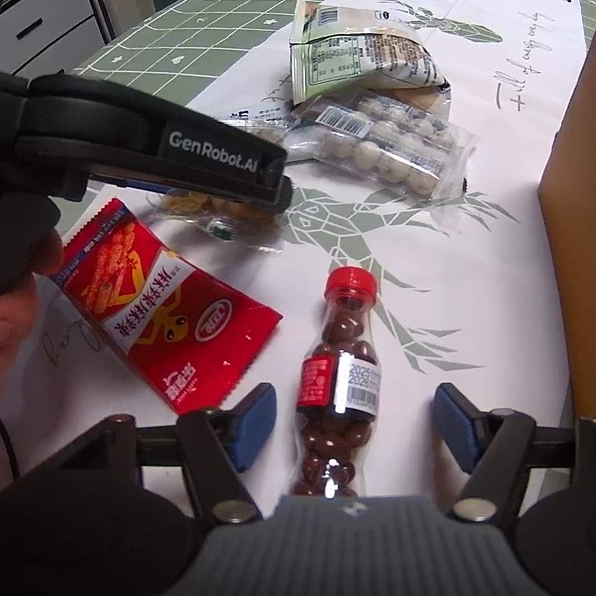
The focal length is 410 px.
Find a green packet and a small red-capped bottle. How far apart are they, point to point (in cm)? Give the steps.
Green packet: pixel (339, 47), depth: about 21.3 cm
Small red-capped bottle: pixel (339, 394), depth: about 12.7 cm
Offset in the image plane: about 17.8 cm
Depth offset = 21.3 - 12.7 = 8.6 cm
Total distance = sqrt(offset in the image plane^2 + depth offset^2) = sqrt(17.8^2 + 8.6^2) = 19.8 cm
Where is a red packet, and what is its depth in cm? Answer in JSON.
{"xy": [190, 332], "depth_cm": 17.4}
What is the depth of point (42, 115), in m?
0.061
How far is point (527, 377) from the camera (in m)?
0.171
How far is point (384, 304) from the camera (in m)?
0.190
